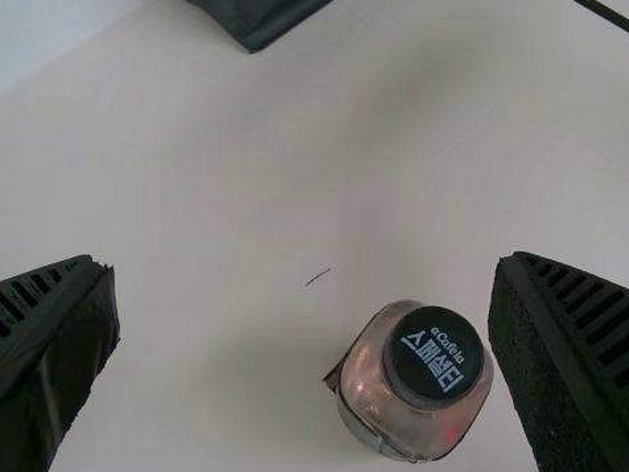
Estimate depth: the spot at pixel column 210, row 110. Around 0.45 m.
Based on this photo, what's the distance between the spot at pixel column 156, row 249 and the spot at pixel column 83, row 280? That's roughly 0.30 m.
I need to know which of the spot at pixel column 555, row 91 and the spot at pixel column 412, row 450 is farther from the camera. The spot at pixel column 555, row 91, by depth.
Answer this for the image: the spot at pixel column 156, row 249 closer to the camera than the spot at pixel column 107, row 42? Yes
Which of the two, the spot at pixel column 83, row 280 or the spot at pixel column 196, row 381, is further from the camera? It would be the spot at pixel column 196, row 381.
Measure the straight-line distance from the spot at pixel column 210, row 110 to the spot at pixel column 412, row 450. About 0.34 m apart.
